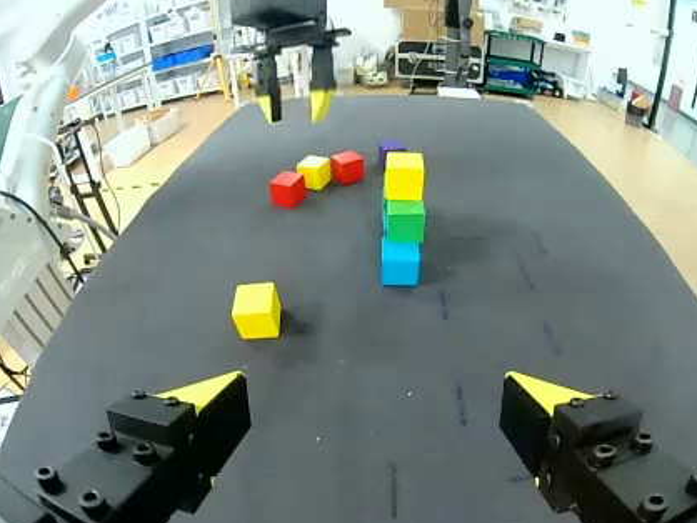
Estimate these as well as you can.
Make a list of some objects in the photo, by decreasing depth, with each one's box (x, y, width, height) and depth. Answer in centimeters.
cardboard box: [402, 8, 83, 39]; 312.7 cm
white storage bin: [148, 107, 34, 38]; 277.1 cm
white storage bin: [103, 125, 47, 43]; 237.4 cm
red cube: [330, 152, 35, 33]; 41.8 cm
yellow cube: [297, 155, 35, 35]; 40.4 cm
red cube: [268, 172, 39, 36]; 37.3 cm
blue cube: [382, 238, 40, 48]; 28.3 cm
green cube: [384, 200, 41, 43]; 27.9 cm
yellow cube: [384, 152, 41, 50]; 27.3 cm
yellow cube: [232, 281, 50, 59]; 23.7 cm

